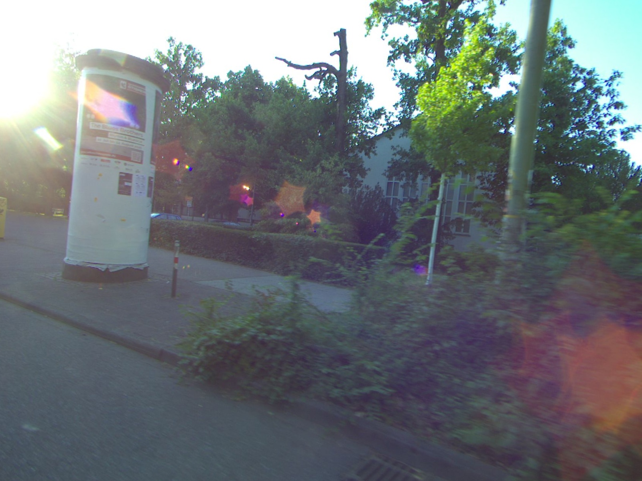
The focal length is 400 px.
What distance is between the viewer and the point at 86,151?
25.4 ft

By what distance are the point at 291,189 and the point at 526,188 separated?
15345 mm

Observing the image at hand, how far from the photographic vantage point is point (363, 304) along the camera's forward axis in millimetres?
5646

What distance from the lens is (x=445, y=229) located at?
21.4 metres

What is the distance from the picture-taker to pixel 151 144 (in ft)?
27.3

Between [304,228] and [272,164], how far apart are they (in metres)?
7.60

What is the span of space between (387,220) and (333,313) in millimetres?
16081

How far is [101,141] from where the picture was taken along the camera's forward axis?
7723mm

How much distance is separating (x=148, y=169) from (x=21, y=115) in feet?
79.5

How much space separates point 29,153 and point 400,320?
3640 centimetres

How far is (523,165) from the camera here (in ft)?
15.9

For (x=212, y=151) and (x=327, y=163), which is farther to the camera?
(x=212, y=151)

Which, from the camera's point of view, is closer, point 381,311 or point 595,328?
point 595,328

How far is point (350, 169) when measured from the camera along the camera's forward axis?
17.8m

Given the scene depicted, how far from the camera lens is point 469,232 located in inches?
951

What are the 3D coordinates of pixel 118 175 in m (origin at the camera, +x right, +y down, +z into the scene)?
(-3.82, -1.18, 7.82)

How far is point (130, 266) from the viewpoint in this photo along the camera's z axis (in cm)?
811

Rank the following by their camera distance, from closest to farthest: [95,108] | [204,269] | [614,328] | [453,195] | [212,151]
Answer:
[614,328] → [95,108] → [204,269] → [212,151] → [453,195]

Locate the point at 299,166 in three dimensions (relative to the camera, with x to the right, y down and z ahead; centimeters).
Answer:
(-102, -353, 1994)

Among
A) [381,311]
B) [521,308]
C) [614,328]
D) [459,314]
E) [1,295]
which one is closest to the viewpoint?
[614,328]

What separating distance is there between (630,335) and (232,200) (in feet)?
123

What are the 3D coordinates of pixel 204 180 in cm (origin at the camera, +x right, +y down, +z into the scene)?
(-1098, -542, 3840)
